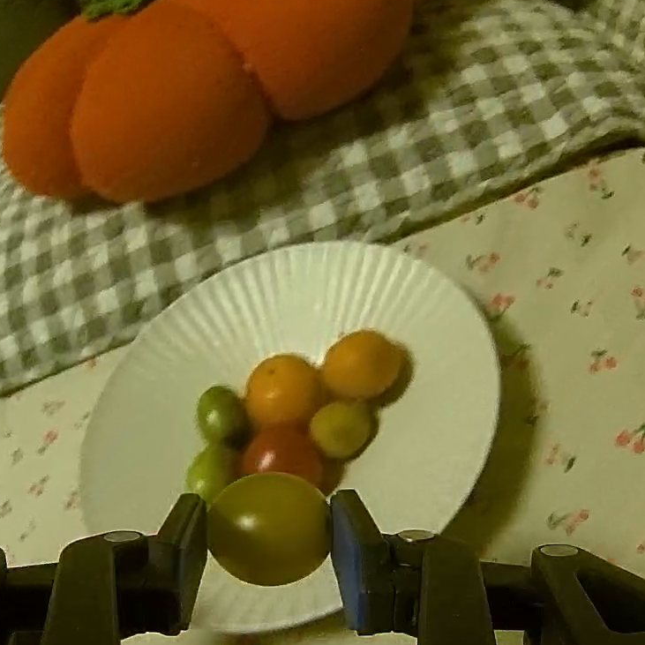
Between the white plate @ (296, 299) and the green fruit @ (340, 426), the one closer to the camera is the green fruit.
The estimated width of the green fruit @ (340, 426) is twenty-nine millimetres.
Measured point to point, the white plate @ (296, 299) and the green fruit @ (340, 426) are eighty-nine millimetres apart.
